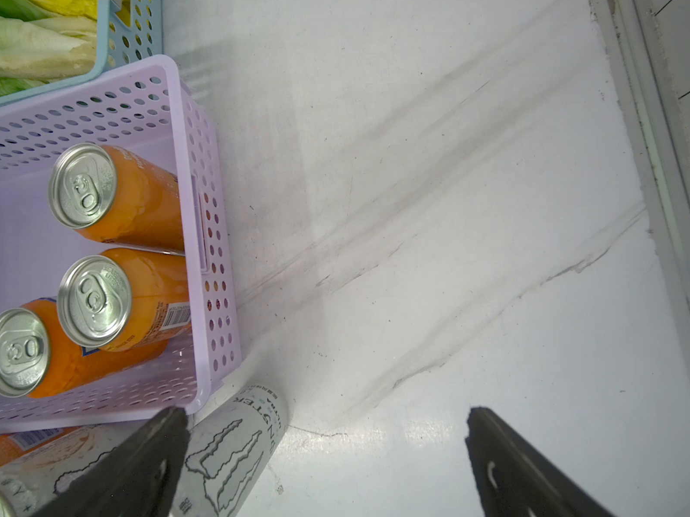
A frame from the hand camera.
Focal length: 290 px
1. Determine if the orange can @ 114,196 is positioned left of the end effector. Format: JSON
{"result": true}
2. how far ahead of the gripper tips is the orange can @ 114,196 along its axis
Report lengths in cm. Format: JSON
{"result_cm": 12}
